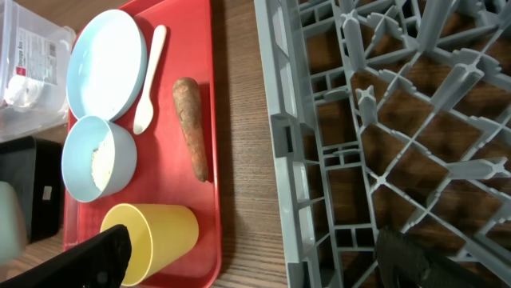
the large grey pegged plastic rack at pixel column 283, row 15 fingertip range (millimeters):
190
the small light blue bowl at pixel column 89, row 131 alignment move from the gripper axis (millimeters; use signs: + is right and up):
(-243, -71)
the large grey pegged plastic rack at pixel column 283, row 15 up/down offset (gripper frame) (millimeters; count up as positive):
79
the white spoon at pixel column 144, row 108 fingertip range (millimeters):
315
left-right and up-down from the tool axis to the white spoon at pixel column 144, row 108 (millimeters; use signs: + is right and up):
(-152, -34)
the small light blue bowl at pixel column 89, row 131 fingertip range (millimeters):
376
